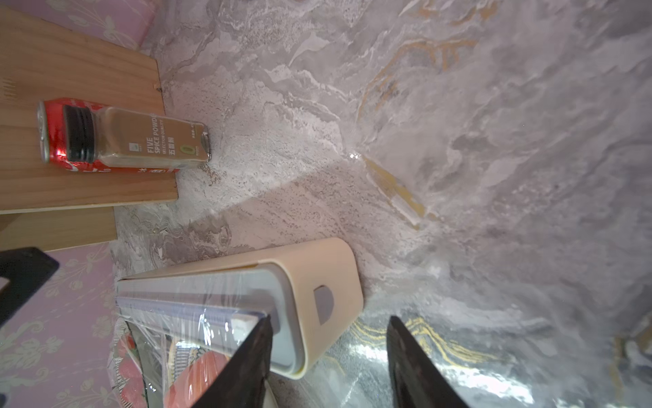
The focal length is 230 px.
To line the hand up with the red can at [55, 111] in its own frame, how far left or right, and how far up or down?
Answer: left 24.0 cm, then up 6.3 cm
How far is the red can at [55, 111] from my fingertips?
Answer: 28.8 cm
